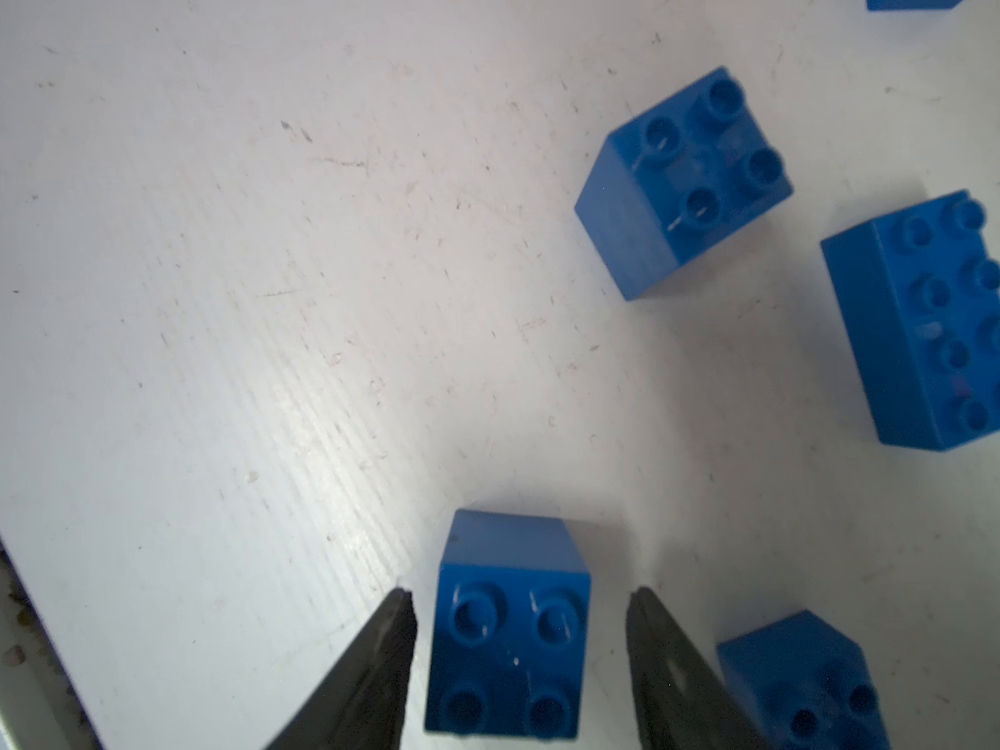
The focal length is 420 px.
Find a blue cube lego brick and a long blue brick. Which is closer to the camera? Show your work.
Blue cube lego brick: pixel (510, 622), depth: about 8.4 cm
Long blue brick: pixel (932, 325), depth: about 11.7 cm
Depths: 8.4 < 11.7
Answer: blue cube lego brick
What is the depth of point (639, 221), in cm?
9.8
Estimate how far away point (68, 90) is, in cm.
11.8
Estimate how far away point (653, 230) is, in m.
0.094
